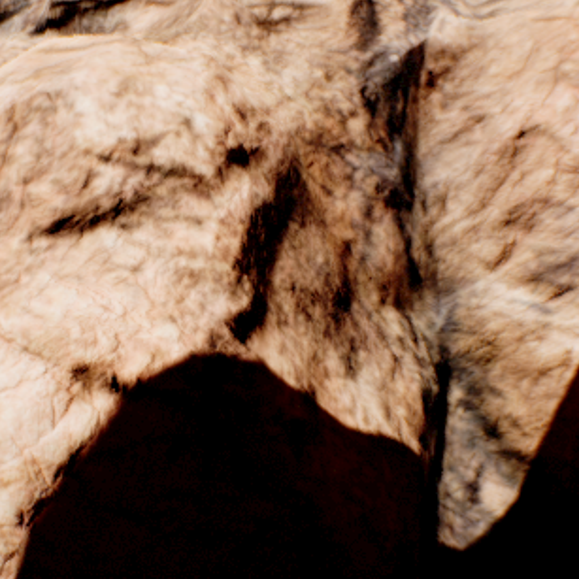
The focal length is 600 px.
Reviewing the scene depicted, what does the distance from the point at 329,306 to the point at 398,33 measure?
2.04 m

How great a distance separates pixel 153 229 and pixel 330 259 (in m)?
1.14

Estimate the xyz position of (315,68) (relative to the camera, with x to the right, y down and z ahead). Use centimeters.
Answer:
(14, -137, 384)

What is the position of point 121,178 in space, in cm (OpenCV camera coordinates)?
(-71, -47, 248)

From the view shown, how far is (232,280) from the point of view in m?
2.45

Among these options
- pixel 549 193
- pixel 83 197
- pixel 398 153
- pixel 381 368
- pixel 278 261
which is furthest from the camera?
pixel 398 153

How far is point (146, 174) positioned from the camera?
250 cm

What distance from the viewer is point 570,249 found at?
11.3 feet

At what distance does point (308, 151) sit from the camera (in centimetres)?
340

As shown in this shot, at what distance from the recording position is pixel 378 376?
10.3 ft

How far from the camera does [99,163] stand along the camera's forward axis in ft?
8.14

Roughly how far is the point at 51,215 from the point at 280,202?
3.66ft

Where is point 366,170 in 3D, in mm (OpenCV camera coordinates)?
(423, -686, 3632)

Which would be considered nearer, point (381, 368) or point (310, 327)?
point (310, 327)

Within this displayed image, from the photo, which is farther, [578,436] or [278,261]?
[578,436]

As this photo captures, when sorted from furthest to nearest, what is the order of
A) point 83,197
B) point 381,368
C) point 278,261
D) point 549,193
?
point 549,193 → point 381,368 → point 278,261 → point 83,197

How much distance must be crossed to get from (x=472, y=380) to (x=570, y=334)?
1.80ft

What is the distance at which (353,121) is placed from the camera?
12.1ft

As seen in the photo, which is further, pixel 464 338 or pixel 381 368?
pixel 464 338

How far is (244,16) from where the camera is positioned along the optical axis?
156 inches

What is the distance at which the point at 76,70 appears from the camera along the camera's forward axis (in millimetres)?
2706

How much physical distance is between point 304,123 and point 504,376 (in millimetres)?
1741

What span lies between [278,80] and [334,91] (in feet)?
1.13
